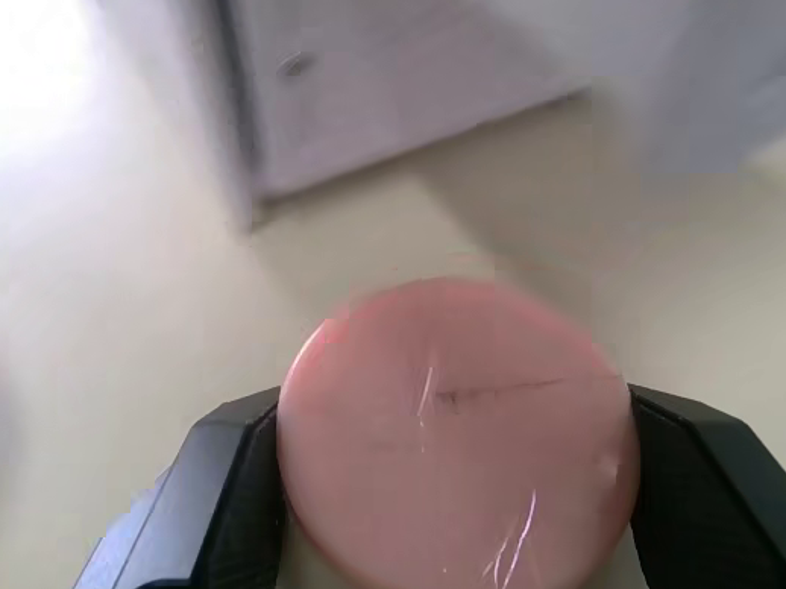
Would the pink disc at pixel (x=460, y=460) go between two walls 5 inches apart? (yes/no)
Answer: Yes
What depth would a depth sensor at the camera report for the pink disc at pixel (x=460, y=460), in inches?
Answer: 3.4
